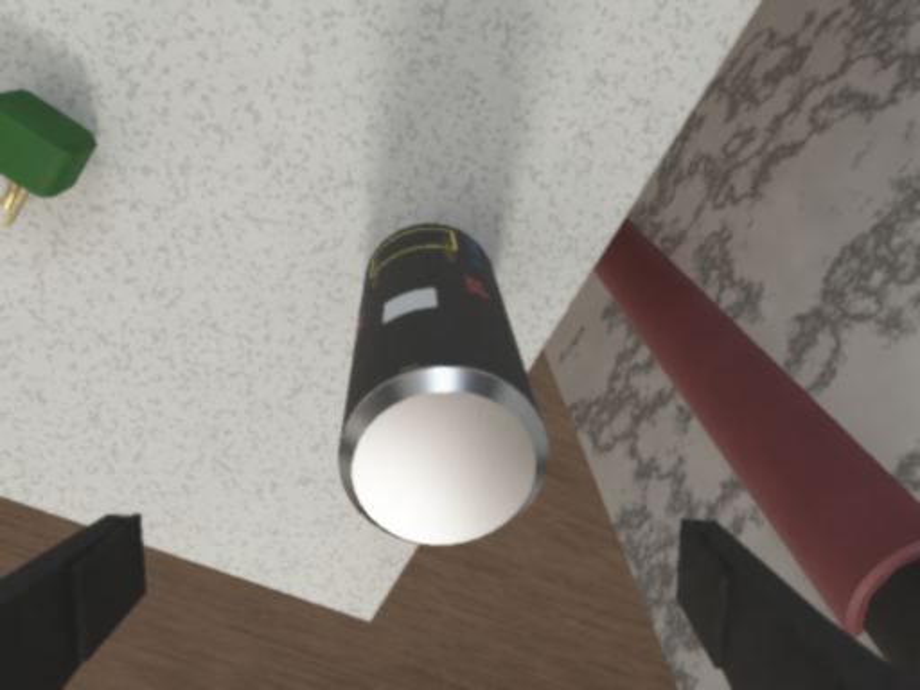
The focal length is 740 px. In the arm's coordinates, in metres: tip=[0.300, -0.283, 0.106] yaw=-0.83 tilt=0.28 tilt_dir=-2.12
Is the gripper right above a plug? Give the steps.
Plug: at (38, 150)
Spot straight below the gripper: (409, 425)
Error right in the image ~ -0.121 m
Error up in the image ~ 0.046 m
Image right, in the arm's axes = (cos(yaw), sin(yaw)) = (cos(-0.83), sin(-0.83)) = (0.675, -0.738)
Image up, in the arm's axes = (-sin(yaw), cos(yaw)) = (0.738, 0.675)
Move = error right * image right + error up * image up = -0.121 * (0.675, -0.738) + 0.046 * (0.738, 0.675) = (-0.048, 0.120) m
New position = tip + move = (0.300, -0.283) + (-0.048, 0.120) = (0.252, -0.163) m
Length of the move = sqrt((-0.048)**2 + 0.120**2) = 0.129 m
Lined up (within 0.02 m)? 0.129 >= 0.02, so no
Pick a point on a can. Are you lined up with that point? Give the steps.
Can: at (437, 396)
Spot straight below the gripper: (409, 425)
Error right in the image ~ 0.007 m
Error up in the image ~ 0.008 m
Image right, in the arm's axes = (cos(yaw), sin(yaw)) = (cos(-0.83), sin(-0.83)) = (0.675, -0.738)
Image up, in the arm's axes = (-sin(yaw), cos(yaw)) = (0.738, 0.675)
Move = error right * image right + error up * image up = 0.007 * (0.675, -0.738) + 0.008 * (0.738, 0.675) = (0.011, 0.000) m
New position = tip + move = (0.300, -0.283) + (0.011, 0.000) = (0.311, -0.283) m
Length of the move = sqrt(0.011**2 + 0.000**2) = 0.011 m
Lined up (within 0.02 m)? 0.011 < 0.02, so yes
